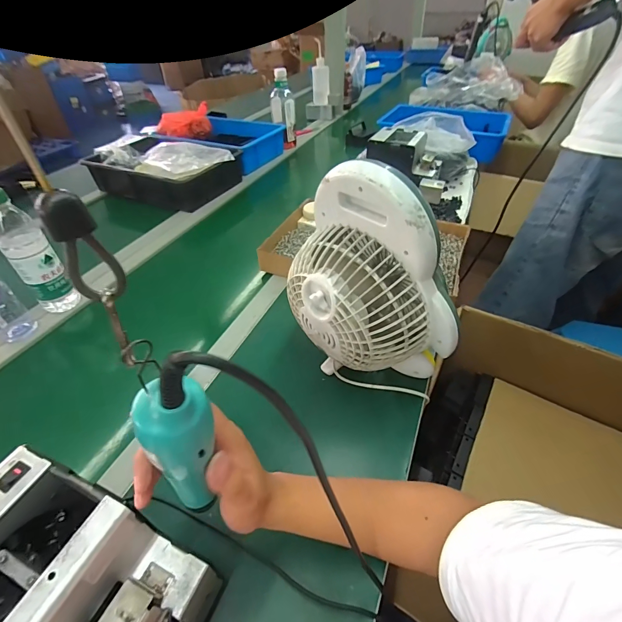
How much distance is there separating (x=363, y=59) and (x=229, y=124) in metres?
0.901

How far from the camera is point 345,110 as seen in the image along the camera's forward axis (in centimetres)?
173.0

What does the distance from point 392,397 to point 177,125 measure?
4.064 ft

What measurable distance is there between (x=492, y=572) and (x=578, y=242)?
0.731 m

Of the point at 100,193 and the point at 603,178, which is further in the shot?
the point at 100,193

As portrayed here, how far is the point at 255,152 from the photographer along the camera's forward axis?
1.121m

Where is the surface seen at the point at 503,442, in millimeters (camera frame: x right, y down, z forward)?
(393, 268, 696)

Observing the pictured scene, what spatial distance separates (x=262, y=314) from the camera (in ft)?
2.002

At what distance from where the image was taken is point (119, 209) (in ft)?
3.741

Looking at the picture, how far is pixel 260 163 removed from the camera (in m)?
1.157

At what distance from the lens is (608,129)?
2.019 feet

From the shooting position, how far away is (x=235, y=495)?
233mm

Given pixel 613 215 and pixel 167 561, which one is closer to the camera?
pixel 167 561

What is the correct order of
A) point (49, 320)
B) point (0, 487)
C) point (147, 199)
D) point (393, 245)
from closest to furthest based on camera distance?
point (0, 487) → point (393, 245) → point (49, 320) → point (147, 199)

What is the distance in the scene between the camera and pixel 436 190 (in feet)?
2.689

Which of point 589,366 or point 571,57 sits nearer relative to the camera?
point 589,366

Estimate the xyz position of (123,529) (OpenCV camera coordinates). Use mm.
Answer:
(-142, 165, 257)

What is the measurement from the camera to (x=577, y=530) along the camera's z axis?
22.5 cm

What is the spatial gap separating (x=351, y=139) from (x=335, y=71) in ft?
1.492

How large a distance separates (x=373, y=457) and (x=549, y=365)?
0.454 metres

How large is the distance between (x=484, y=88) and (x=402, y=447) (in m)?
1.384

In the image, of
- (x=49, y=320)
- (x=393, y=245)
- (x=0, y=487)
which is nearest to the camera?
(x=0, y=487)

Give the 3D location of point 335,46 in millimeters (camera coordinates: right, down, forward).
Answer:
(106, -1126, 1453)
